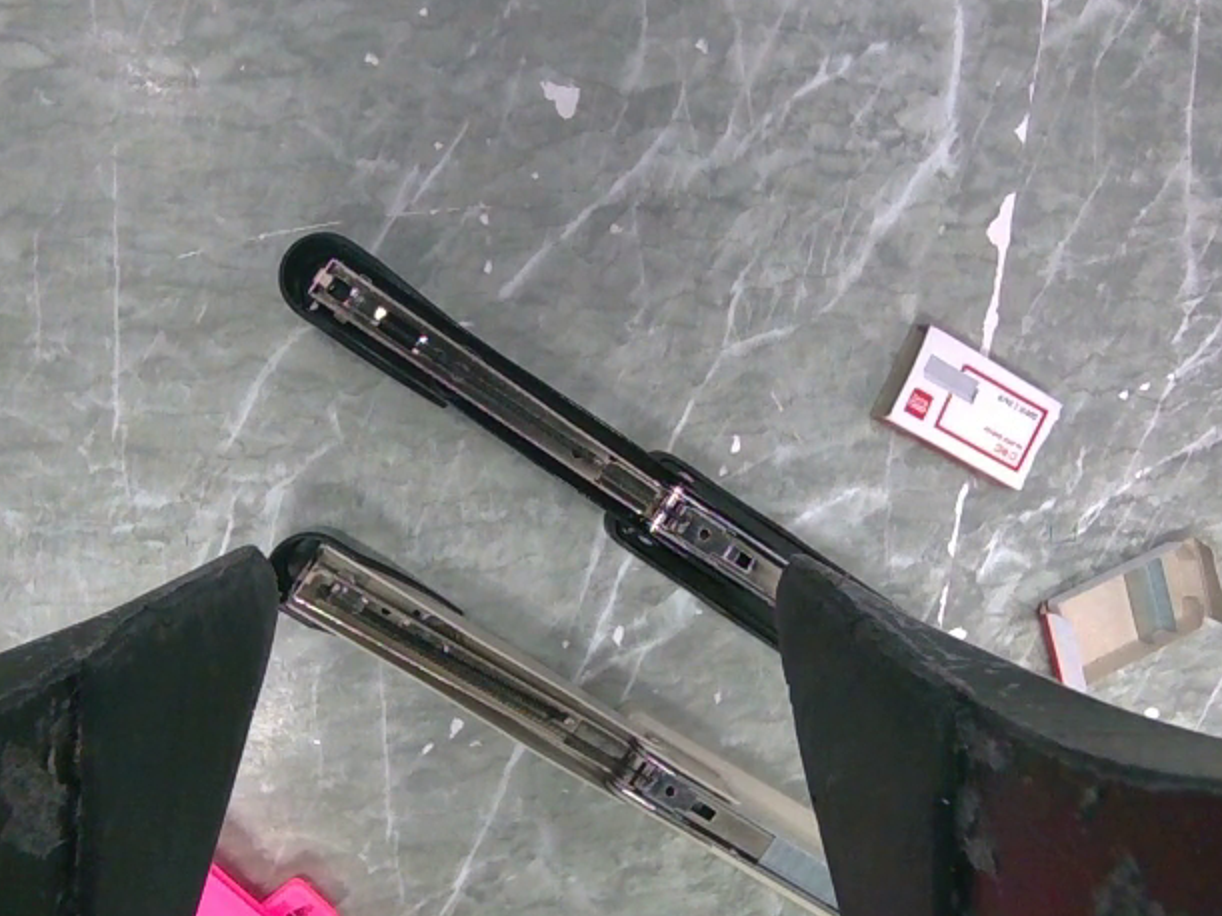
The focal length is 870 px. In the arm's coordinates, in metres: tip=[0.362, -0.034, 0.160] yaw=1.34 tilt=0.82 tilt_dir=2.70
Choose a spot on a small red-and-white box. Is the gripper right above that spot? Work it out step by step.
Small red-and-white box: pixel (957, 399)
Spot straight below the gripper: (442, 471)
Offset right in the picture: about 0.192 m
Offset up in the picture: about 0.027 m
Picture right, in the arm's axes = (cos(yaw), sin(yaw)) = (cos(1.34), sin(1.34)) = (0.229, 0.973)
Picture up, in the arm's axes = (-sin(yaw), cos(yaw)) = (-0.973, 0.229)
Move = offset right * picture right + offset up * picture up = 0.192 * (0.229, 0.973) + 0.027 * (-0.973, 0.229) = (0.018, 0.193) m
Target = tip + move = (0.362, -0.034) + (0.018, 0.193) = (0.380, 0.159) m
Distance to move = sqrt(0.018^2 + 0.193^2) = 0.194 m
Lined up (within 0.02 m)? 0.194 >= 0.02, so no
